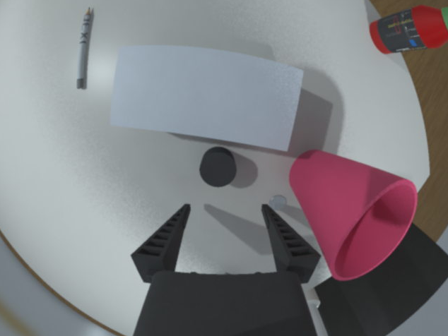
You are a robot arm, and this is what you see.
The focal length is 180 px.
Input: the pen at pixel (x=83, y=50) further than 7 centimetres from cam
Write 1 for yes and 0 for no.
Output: 1
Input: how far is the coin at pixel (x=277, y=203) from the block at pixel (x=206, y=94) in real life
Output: My estimate is 13.6 centimetres.
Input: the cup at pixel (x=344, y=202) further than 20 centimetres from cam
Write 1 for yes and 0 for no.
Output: 0
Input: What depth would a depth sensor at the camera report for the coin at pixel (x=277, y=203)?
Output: Its depth is about 18.7 centimetres.
